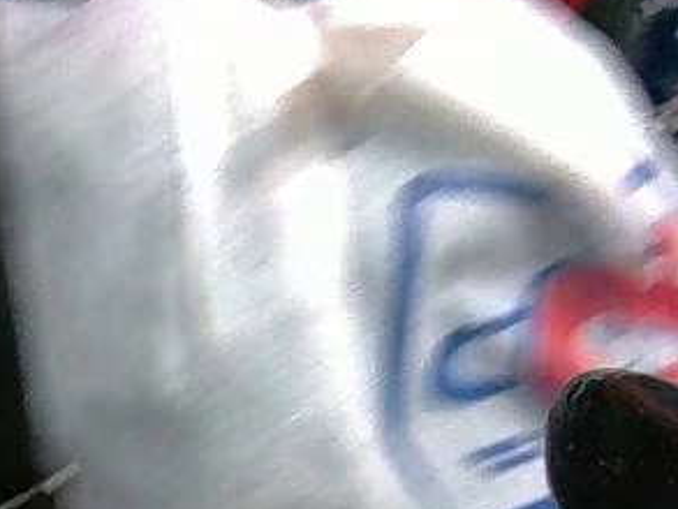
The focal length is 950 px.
### I want to know how far the spot at column 197, row 369 is from the camera. [cm] Answer in a sentence.
The spot at column 197, row 369 lies at roughly 22.8 cm from the camera.

### From where this photo was taken, how far away is the spot at column 362, row 343 in cm? Answer in a sentence.
Measured from the camera, the spot at column 362, row 343 is 24.2 cm away.

### So how far away from us is the spot at column 255, row 352 in this picture in cm? Answer in a sentence.
The spot at column 255, row 352 appears at a camera distance of 23.0 cm.

### Give me the range from the camera to the spot at column 452, row 172. [cm] Answer in a sentence.
The distance between the lens and the spot at column 452, row 172 is 25.4 cm.

